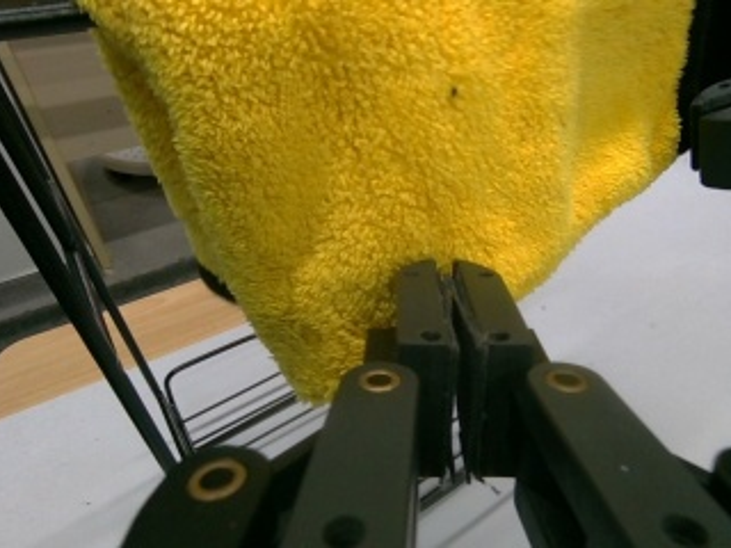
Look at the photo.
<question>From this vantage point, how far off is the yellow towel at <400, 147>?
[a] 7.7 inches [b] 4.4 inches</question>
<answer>b</answer>
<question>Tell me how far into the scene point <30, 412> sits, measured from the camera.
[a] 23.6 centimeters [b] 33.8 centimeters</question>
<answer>b</answer>
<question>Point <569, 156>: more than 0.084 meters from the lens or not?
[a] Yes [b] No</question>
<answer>a</answer>
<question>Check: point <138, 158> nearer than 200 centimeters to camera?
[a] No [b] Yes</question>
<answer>b</answer>
